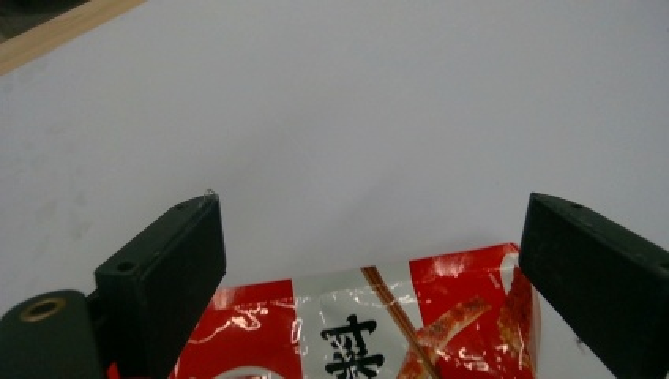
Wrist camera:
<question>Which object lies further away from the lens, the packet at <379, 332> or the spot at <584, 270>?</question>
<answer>the packet at <379, 332></answer>
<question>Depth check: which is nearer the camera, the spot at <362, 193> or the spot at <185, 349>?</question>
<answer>the spot at <185, 349></answer>
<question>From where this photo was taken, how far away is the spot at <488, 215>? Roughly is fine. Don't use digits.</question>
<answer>eight inches</answer>
